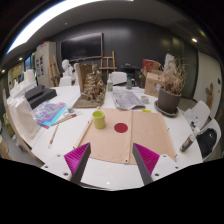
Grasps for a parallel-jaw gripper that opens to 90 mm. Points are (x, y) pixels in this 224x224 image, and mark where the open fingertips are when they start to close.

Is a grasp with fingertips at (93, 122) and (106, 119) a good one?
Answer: Yes

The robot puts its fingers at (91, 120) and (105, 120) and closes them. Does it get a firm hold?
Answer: Yes

